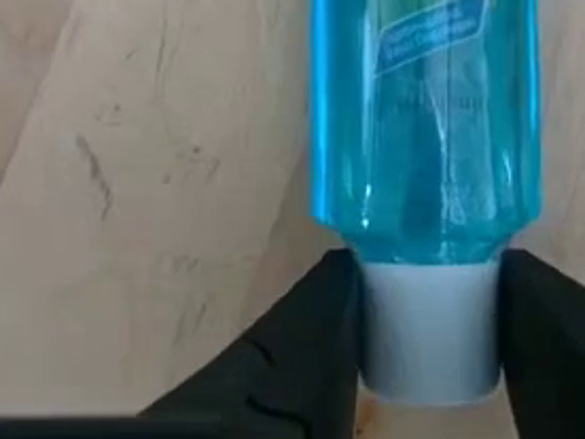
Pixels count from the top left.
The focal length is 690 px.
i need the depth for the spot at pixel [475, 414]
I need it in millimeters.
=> ~114 mm
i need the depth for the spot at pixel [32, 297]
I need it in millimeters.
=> ~121 mm
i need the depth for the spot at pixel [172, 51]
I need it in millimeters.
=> ~118 mm
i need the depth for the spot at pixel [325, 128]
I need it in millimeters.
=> ~99 mm
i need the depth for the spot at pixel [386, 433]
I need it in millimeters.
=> ~116 mm
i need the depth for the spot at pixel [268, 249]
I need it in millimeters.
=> ~117 mm
